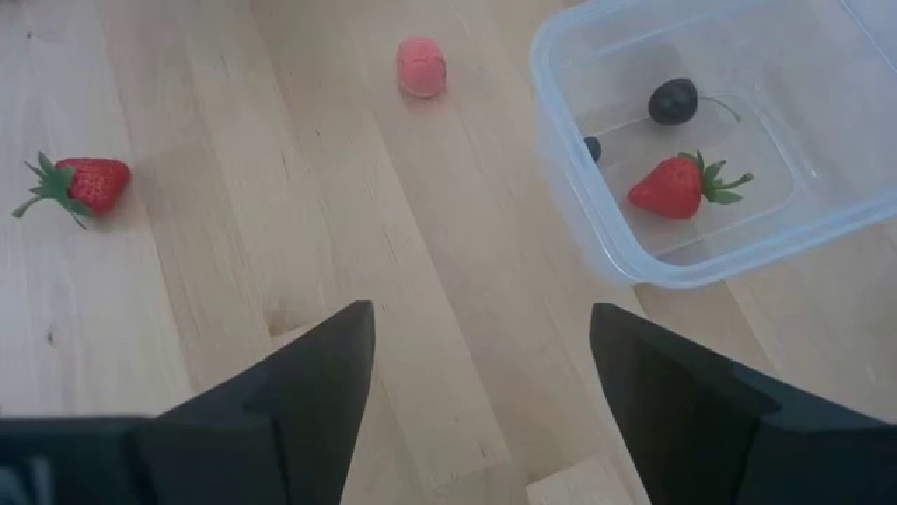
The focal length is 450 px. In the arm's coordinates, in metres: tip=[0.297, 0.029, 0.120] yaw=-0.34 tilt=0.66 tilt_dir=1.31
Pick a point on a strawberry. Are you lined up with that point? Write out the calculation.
Strawberry: at (77, 184)
Spot straight below the gripper: (485, 362)
Offset right in the image ≈ -0.218 m
Offset up in the image ≈ 0.092 m
Image right, in the arm's axes = (cos(yaw), sin(yaw)) = (cos(-0.34), sin(-0.34)) = (0.943, -0.333)
Image up, in the arm's axes = (-sin(yaw), cos(yaw)) = (0.333, 0.943)
Move = offset right · image right + offset up · image up = -0.218 · (0.943, -0.333) + 0.092 · (0.333, 0.943) = (-0.175, 0.159) m
New position = tip + move = (0.297, 0.029) + (-0.175, 0.159) = (0.122, 0.188) m
Distance to move = √((-0.175)² + 0.159²) = 0.236 m
Lined up (within 0.02 m)? 0.236 ≥ 0.02, so no
